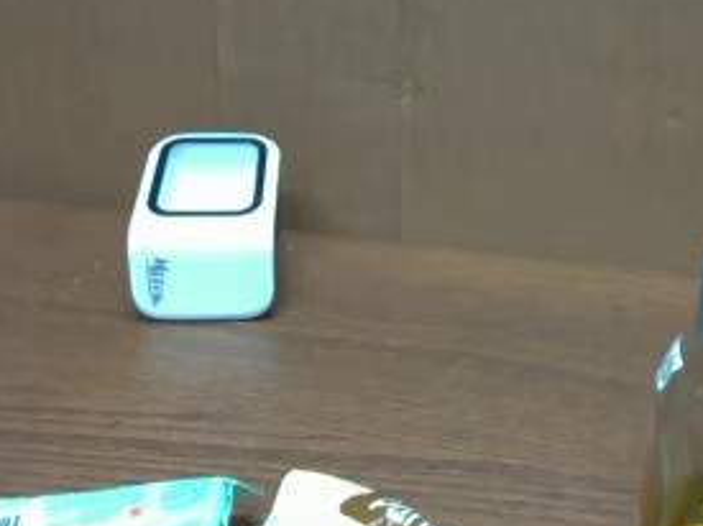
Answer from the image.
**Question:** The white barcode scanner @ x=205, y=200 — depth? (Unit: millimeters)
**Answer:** 526 mm.

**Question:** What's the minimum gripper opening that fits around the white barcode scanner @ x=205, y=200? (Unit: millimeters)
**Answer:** I'd put it at 87 mm.

